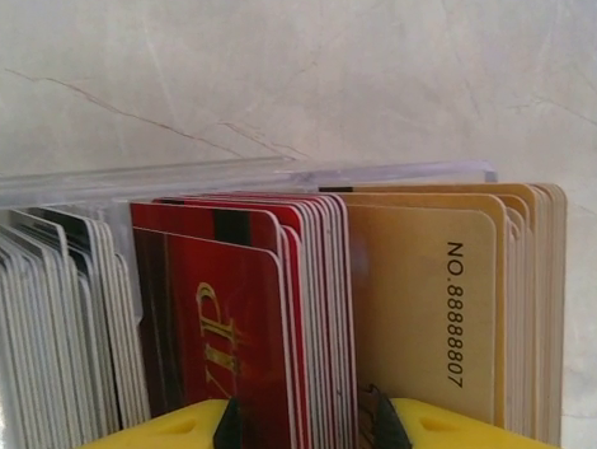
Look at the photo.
point column 291, row 447 z distance from camera (inches) = 3.2
front-most of point column 521, row 349, point column 555, row 136 = point column 521, row 349
farther of point column 313, row 92 and point column 140, row 299 = point column 313, row 92
point column 423, row 340 distance to camera (inches) = 3.3
point column 281, row 99 distance from lens (inches) = 5.6
point column 281, row 99 ↔ point column 521, row 349 distance (inches) = 3.7
